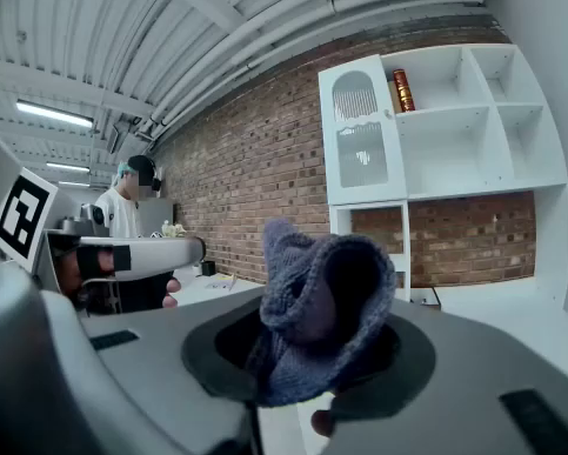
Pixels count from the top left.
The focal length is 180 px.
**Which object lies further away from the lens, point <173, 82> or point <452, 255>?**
Point <173, 82>

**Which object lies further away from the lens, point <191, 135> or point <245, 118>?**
Point <191, 135>

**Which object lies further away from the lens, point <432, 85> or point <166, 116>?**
Point <166, 116>

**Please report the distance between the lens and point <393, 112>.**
0.49 m

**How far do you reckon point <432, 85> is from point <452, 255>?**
0.90 m

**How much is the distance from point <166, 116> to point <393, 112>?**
2.49 m

